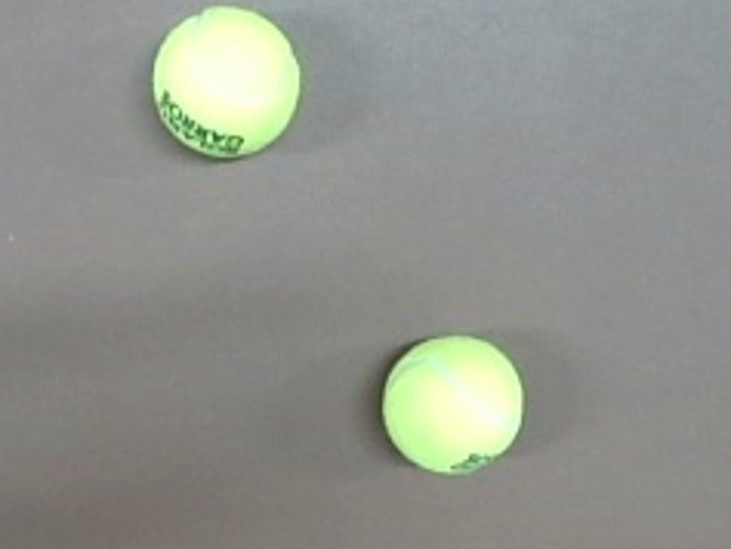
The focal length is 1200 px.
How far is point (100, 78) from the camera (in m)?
0.59
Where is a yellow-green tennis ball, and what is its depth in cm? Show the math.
Pixel: (223, 75)
Opposite edges: (226, 7), (226, 155)
Apparent size = 155 - 7 = 148 px
Actual size ≈ 6.5 cm
Depth = focal length · actual size / apparent size = 1200 · 6.5 / 148 = 52.7 cm
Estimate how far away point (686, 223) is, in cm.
59.6
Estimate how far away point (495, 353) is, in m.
0.58
